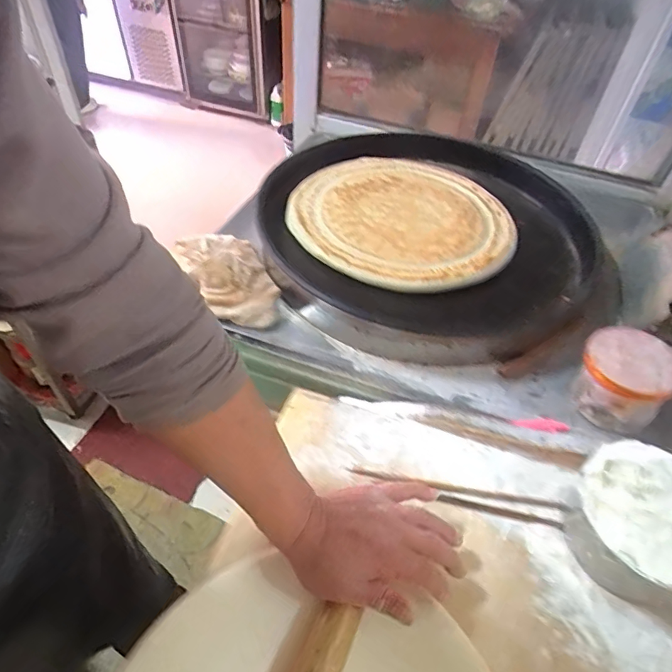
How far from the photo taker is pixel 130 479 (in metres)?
1.284

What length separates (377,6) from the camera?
2.269 m

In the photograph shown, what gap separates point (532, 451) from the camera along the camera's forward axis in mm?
517

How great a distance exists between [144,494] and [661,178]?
138.7 centimetres

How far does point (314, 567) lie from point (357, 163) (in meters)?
0.730

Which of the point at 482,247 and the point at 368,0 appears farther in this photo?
the point at 368,0

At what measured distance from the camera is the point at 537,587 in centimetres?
44.0

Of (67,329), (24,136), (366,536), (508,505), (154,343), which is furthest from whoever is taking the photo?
(508,505)

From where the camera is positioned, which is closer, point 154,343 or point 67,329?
point 67,329

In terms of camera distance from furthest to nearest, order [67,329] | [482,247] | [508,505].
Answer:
1. [482,247]
2. [508,505]
3. [67,329]

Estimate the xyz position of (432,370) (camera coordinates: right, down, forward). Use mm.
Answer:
(129, 47, 620)

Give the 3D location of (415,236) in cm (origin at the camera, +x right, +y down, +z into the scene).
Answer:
(12.8, -16.1, 75.0)

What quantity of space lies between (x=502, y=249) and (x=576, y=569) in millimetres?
455

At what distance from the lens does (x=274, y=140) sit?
2.740 m

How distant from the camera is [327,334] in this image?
0.657m

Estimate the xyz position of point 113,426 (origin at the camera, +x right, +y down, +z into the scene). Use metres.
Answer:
(-0.667, 0.270, 1.390)

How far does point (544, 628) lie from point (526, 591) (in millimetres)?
31

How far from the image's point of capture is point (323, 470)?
0.513 meters

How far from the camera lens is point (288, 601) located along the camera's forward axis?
0.413 metres

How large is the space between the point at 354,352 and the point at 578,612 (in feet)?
1.212

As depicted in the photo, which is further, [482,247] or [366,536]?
[482,247]

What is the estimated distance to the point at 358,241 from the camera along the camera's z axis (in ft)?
2.407

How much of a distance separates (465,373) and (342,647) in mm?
357
